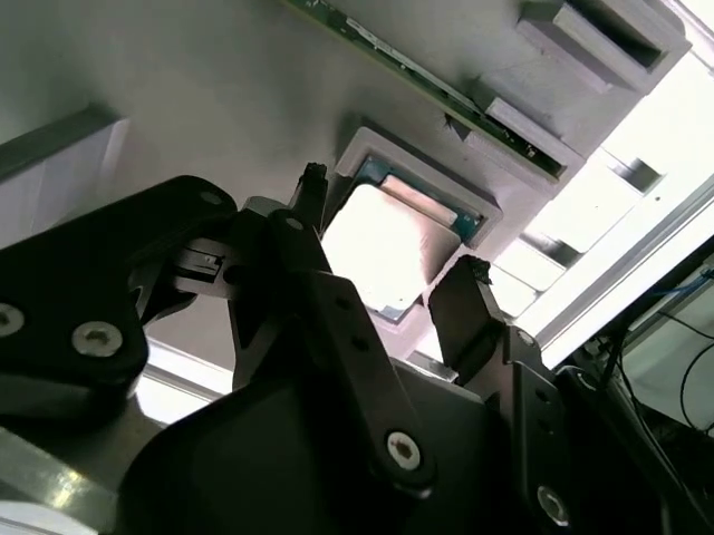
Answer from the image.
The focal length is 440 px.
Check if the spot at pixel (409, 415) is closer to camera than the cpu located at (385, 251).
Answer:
Yes.
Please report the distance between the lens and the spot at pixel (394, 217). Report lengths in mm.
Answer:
150
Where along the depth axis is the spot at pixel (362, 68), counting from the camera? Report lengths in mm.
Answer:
139
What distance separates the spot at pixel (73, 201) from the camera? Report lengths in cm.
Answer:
14.4
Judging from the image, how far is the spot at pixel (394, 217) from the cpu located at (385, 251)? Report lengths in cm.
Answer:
1.3
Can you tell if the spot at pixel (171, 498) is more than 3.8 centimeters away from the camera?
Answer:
Yes.
